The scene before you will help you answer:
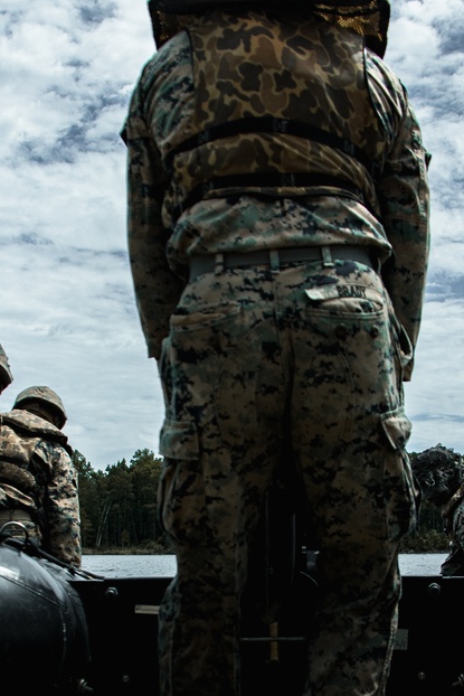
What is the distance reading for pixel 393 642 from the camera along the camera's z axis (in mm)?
3120

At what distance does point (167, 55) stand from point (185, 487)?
1.34 metres

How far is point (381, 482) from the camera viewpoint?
295 centimetres

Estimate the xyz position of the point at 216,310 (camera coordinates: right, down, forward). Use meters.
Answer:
(-0.04, -0.10, 2.94)

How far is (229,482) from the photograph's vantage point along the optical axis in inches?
116

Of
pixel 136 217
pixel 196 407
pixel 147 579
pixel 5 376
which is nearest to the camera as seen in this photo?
pixel 196 407

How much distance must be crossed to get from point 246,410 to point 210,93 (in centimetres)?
95

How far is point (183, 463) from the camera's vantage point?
9.68 ft

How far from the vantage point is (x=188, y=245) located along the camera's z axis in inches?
123

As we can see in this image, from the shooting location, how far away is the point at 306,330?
2.90 m

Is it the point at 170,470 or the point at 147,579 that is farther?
the point at 147,579

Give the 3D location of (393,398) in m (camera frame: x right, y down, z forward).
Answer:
(0.48, 0.15, 3.00)

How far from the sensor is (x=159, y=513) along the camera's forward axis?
3107 mm

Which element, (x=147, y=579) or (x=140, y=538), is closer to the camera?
(x=147, y=579)

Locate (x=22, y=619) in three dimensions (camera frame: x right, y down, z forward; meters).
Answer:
(-0.78, 1.01, 3.82)

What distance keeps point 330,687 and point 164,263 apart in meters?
1.49

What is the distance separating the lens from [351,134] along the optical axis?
3.17 metres

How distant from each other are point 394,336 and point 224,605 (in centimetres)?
100

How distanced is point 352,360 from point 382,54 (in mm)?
1138

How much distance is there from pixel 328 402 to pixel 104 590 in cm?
189

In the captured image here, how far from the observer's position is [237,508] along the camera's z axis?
2.97 m

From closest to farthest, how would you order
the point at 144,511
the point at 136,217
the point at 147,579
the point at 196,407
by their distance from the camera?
the point at 196,407
the point at 136,217
the point at 147,579
the point at 144,511

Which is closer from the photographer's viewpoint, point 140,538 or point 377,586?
point 377,586
